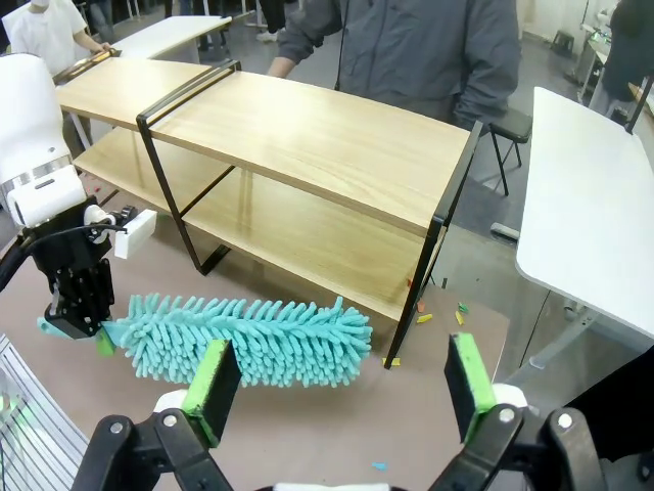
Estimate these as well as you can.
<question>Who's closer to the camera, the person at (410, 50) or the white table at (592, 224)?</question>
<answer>the person</answer>
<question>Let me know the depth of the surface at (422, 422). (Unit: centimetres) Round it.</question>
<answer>54 cm</answer>
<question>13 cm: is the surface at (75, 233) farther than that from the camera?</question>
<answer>yep</answer>
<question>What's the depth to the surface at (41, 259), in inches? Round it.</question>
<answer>11 in</answer>
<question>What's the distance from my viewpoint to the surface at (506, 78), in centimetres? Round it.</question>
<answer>66 cm</answer>
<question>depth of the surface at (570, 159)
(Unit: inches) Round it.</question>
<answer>41 in</answer>
